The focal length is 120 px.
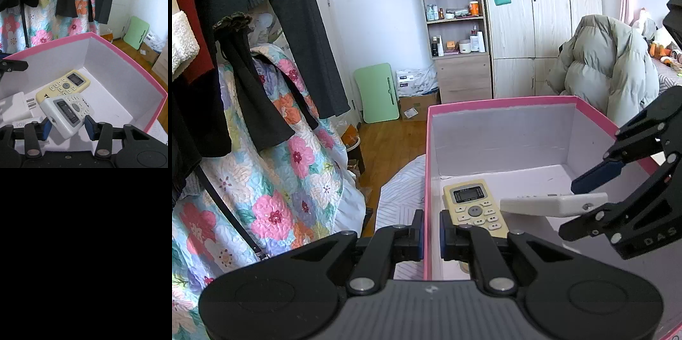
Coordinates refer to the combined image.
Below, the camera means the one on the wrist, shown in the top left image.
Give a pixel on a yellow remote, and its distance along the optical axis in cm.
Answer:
[65,86], 25.0 cm

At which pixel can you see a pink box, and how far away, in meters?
[128, 59], 0.206 meters

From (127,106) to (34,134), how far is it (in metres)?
0.23

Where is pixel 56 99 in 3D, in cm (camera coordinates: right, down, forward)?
(-3.1, 1.7, 13.1)

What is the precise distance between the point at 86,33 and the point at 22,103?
0.19 meters

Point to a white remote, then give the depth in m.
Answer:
[65,116], 0.121 m

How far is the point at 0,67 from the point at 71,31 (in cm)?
93.1

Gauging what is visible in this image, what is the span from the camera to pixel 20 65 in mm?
169

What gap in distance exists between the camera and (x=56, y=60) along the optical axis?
23.7 centimetres

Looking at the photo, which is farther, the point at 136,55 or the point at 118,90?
the point at 136,55

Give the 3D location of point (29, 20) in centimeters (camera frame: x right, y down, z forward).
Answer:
(-32.9, -40.9, 61.7)

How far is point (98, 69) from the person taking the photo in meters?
0.28

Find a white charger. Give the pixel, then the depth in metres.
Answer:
(15,107), 0.190 metres

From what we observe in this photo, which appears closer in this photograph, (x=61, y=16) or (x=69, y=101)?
(x=69, y=101)

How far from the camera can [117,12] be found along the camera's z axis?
1648mm

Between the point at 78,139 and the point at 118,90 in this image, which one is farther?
the point at 118,90

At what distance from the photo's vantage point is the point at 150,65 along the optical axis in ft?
5.96

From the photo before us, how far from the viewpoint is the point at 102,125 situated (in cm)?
9.8

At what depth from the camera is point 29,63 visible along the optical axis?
19.1cm

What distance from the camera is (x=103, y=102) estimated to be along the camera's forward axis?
0.26 metres

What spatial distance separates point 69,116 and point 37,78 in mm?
141
